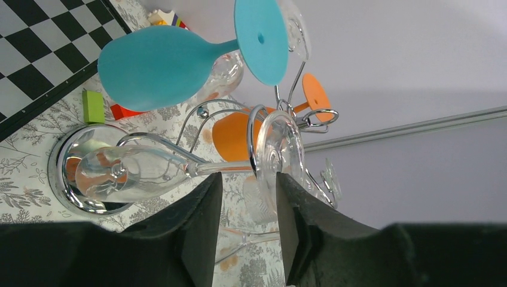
Question: how long the green block is? A rough figure will do.
Answer: 5 cm

Question: Based on this photo, what's the distance between the chessboard at (57,32) and the green block at (92,97)? A rough figure will do.
Answer: 10 cm

Question: Estimate how far from the lens the green block is. A rough figure will do.
Answer: 40 cm

